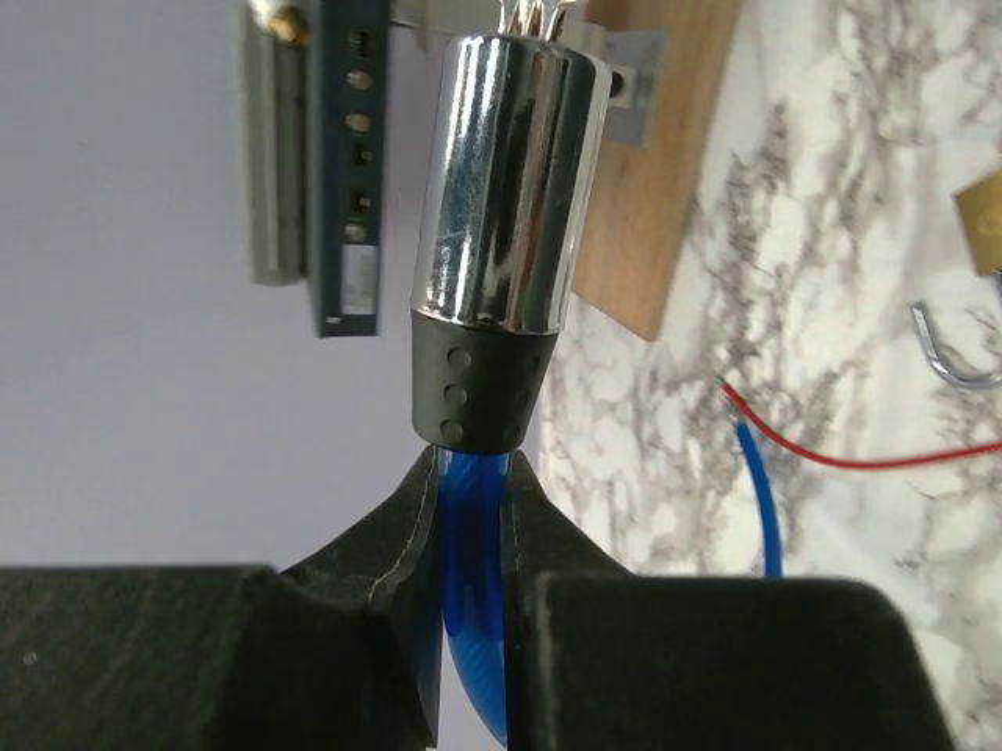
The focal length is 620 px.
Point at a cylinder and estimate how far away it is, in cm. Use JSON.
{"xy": [523, 100], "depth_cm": 8.4}
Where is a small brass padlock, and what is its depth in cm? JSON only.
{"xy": [979, 202], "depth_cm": 33.0}
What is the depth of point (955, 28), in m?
0.346
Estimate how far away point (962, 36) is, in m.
0.344
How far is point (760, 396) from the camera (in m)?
0.495
